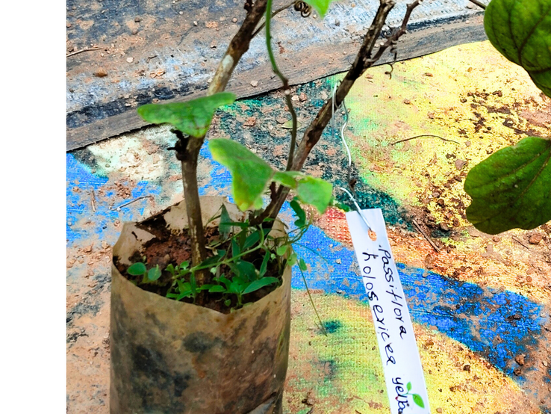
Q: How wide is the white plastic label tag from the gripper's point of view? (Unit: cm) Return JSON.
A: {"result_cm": 2.0}
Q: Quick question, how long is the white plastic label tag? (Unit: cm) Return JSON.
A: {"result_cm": 12.0}
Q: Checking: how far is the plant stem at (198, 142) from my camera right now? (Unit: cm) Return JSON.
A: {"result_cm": 57.5}
